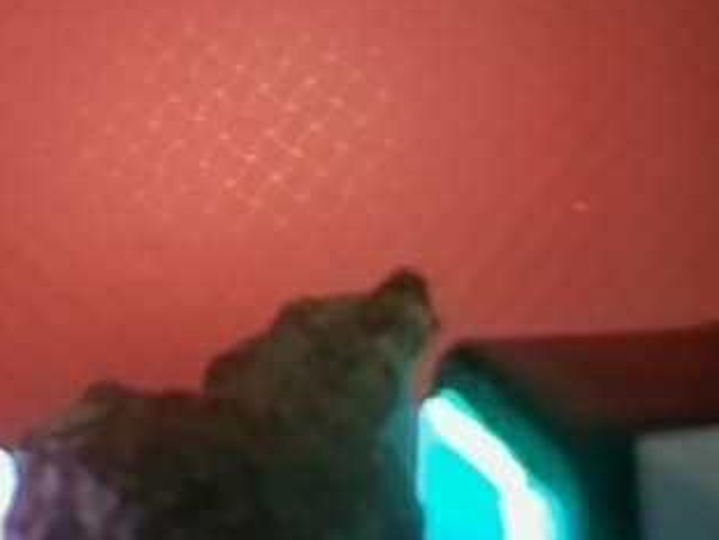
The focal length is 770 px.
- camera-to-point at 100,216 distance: 18.6 cm
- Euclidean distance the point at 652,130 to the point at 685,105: 1.1 cm
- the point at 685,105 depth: 20.9 cm
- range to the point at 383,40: 19.6 cm
